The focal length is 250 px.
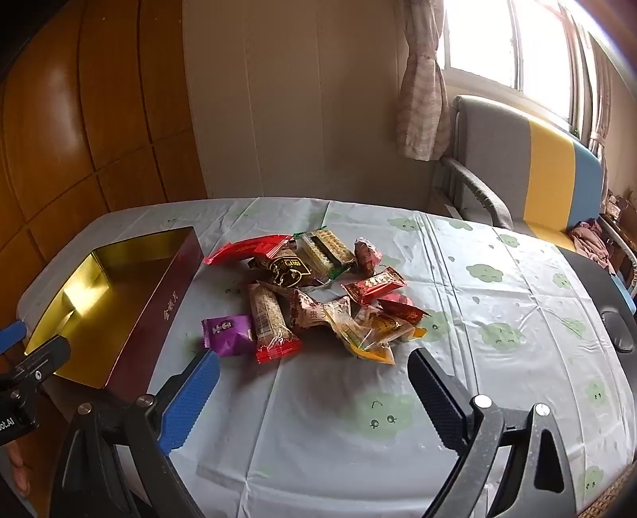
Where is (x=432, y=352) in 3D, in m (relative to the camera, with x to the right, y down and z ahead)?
(0.122, 0.075, 0.221)

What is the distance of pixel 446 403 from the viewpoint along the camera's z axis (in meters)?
0.068

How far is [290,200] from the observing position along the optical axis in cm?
49.8

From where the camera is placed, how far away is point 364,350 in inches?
7.29

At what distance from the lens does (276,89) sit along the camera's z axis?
0.996m

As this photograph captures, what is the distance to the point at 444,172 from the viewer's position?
40.85 inches

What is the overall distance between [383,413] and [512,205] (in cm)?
116.3

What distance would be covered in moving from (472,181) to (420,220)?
1.606ft

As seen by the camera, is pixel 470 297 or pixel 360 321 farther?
pixel 470 297

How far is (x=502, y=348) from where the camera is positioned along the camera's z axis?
212mm

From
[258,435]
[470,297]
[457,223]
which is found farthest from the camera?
[457,223]

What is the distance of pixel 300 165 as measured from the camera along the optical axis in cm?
127.7

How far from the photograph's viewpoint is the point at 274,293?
0.898ft

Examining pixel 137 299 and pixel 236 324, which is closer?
pixel 236 324

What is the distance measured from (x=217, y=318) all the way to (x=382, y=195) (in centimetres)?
127.2

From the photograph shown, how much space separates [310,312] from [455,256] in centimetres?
26.1

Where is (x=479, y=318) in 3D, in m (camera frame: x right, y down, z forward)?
(0.205, 0.049, 0.248)

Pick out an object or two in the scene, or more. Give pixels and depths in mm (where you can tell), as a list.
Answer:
- yellow-and-clear pouch (370,339)
- small purple packet (228,334): 219 mm
- worktop (303,438): 165 mm
- flat red packet (249,249): 303 mm
- curtain (420,92): 719 mm
- green-edged wafer pack (325,249): 321 mm
